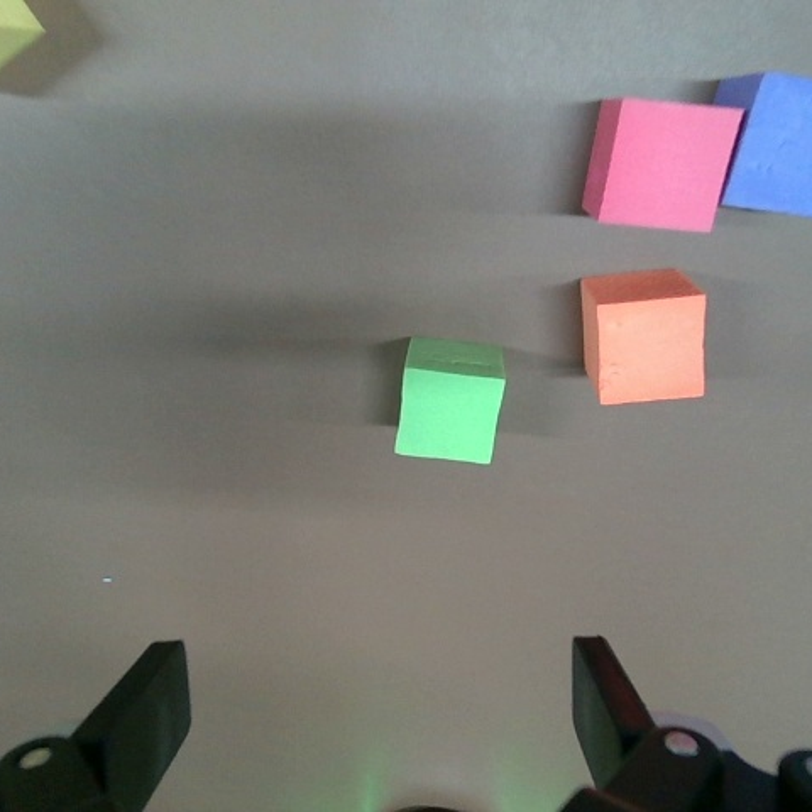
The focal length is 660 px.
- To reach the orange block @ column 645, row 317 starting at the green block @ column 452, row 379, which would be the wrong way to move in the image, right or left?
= left
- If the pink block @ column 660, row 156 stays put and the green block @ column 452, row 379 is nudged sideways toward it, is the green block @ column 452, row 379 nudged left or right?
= right
